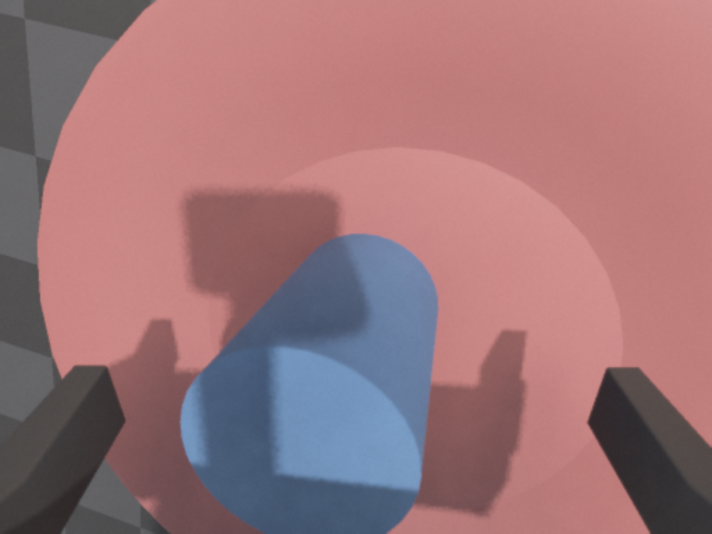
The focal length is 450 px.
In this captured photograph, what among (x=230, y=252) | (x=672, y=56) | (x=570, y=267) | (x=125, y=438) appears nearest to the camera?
(x=672, y=56)

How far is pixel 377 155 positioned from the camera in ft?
0.428

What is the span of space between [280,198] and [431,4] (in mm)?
68

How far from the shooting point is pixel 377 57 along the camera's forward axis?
113 mm

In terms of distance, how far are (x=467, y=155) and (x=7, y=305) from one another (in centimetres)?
19.4

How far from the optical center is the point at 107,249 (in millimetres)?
148

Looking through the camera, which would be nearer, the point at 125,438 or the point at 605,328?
the point at 605,328

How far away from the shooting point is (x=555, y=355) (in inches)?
5.54

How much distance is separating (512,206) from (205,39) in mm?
93

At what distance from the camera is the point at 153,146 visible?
0.132m

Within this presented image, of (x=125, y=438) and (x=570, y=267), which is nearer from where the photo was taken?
(x=570, y=267)

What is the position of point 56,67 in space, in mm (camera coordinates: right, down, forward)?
(-97, -65, 146)

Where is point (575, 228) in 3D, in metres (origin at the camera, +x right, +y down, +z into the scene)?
(0.061, -0.011, 0.126)

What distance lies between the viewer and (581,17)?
9.6 cm

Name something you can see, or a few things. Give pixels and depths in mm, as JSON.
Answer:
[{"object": "plate", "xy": [426, 156], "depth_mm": 128}, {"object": "cylinder", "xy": [321, 395], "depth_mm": 80}]

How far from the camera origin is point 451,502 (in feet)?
0.560

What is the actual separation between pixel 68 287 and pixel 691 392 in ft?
0.644

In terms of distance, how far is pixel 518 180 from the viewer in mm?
125
